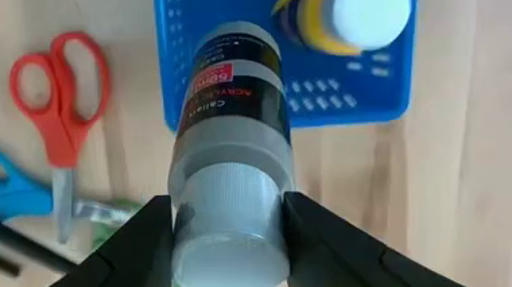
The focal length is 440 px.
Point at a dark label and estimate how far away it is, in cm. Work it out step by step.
Pixel: (247, 97)
Edge pixels: (185, 104), (286, 109)
Span in pixels = √((286 - 185)² + (109 - 104)²) = 101 px
Actual span ≈ 3.0 cm
Depth = focal length × actual span / span in pixels = 440 × 3.0 / 101 = 13.1 cm
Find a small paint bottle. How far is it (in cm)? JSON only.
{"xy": [344, 14], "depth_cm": 15.1}
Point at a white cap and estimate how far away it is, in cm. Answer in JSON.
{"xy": [371, 7], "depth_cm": 15.0}
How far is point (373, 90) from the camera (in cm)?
21.5
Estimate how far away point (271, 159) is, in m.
0.11
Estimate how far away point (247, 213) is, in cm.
9.4
